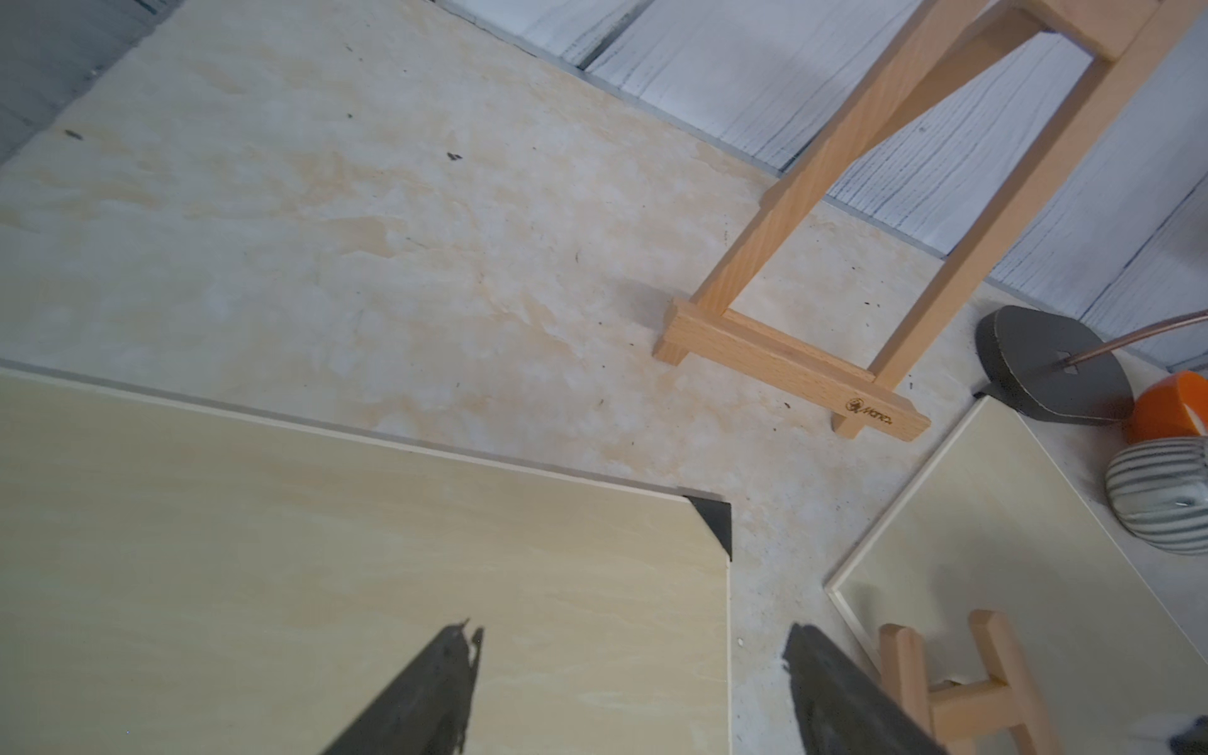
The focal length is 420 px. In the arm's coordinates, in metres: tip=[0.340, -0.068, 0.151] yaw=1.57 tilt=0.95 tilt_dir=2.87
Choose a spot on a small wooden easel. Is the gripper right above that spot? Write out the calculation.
Small wooden easel: at (950, 43)
Where the gripper would land: (523, 622)
Gap right in the picture ≈ 0.137 m
Gap up in the picture ≈ 0.216 m
Picture right, in the arm's axes = (cos(yaw), sin(yaw)) = (cos(1.57), sin(1.57)) = (0.001, 1.000)
Picture up, in the arm's axes = (-sin(yaw), cos(yaw)) = (-1.000, 0.001)
Move = gap right × picture right + gap up × picture up = 0.137 × (0.001, 1.000) + 0.216 × (-1.000, 0.001) = (-0.216, 0.137) m
New position = tip + move = (0.340, -0.068) + (-0.216, 0.137) = (0.124, 0.069) m
Distance to move = √((-0.216)² + 0.137²) = 0.256 m
Lined up (within 0.02 m)? 0.256 ≥ 0.02, so no
